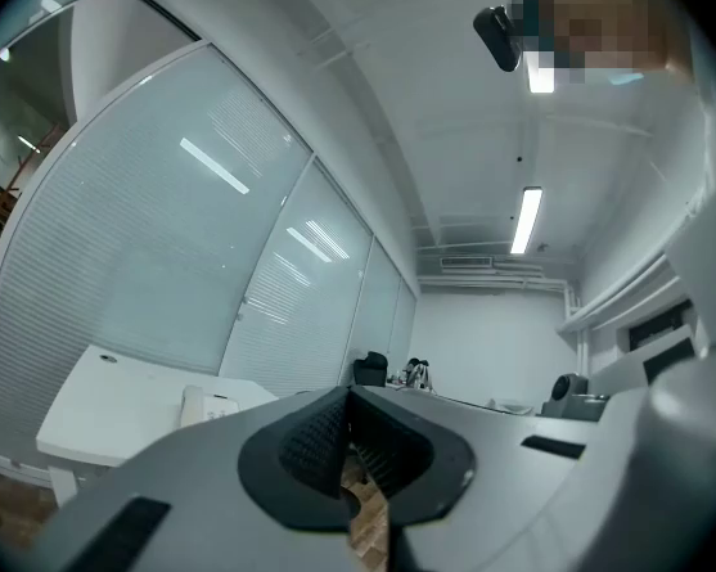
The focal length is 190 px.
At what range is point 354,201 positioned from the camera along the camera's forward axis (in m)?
1.721

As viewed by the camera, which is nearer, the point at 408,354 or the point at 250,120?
the point at 250,120

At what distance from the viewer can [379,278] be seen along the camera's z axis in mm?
2256

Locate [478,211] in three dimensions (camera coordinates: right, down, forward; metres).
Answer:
(1.786, -1.089, 2.535)

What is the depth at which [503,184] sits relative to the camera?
2.027 m

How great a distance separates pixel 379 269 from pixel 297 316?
1293mm

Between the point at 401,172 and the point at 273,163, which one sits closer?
the point at 273,163

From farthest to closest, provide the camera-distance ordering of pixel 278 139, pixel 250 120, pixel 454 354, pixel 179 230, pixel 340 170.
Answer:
pixel 454 354 > pixel 340 170 > pixel 278 139 > pixel 250 120 > pixel 179 230

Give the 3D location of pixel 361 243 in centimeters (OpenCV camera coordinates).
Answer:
(4.1, -42.2, 190.1)

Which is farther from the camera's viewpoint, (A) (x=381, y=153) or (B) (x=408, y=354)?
(B) (x=408, y=354)

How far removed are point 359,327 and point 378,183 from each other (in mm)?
1685

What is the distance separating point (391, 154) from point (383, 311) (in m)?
2.015

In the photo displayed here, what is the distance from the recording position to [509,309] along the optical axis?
306.9 centimetres

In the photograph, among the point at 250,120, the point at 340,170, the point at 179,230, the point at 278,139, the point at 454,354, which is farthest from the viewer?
the point at 454,354

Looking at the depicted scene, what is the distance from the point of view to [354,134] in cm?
171.1

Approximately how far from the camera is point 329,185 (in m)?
1.464

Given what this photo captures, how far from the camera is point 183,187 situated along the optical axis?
59.7 cm

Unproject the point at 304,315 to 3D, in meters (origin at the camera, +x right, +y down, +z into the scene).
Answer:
(-0.359, 0.199, 1.253)

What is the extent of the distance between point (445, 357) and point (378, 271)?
6.907ft

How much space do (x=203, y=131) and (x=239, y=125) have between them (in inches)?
8.90

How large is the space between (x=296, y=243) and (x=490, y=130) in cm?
227.1

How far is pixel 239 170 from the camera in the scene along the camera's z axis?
820 mm

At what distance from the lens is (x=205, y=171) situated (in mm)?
668
